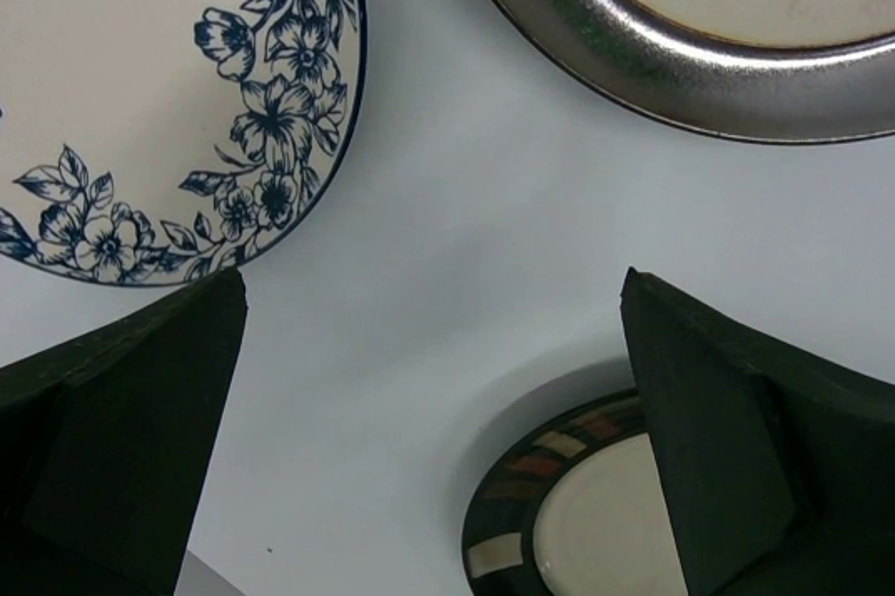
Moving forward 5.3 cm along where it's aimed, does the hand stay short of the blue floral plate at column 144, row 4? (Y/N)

Y

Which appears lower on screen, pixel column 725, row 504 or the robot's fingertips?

pixel column 725, row 504

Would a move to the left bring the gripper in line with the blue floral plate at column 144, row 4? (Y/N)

Y

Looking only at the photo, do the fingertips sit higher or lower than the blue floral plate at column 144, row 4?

lower

